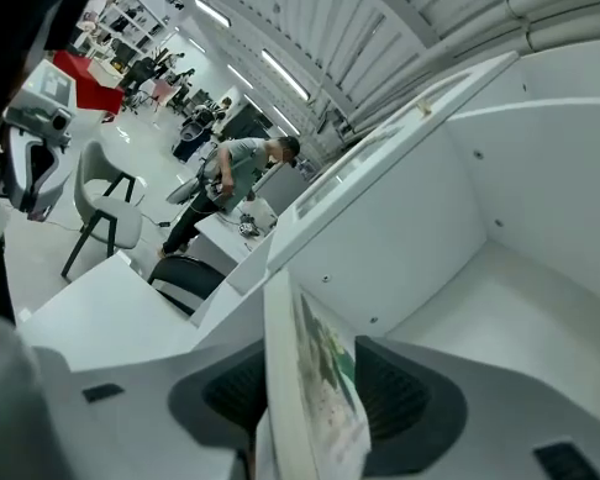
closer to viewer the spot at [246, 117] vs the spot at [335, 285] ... the spot at [335, 285]
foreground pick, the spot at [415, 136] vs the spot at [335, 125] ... the spot at [415, 136]
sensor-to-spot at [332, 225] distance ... 23 centimeters
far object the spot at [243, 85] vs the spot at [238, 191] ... the spot at [243, 85]
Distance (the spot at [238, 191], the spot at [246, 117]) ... 390 centimeters
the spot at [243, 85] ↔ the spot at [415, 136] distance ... 566 centimeters
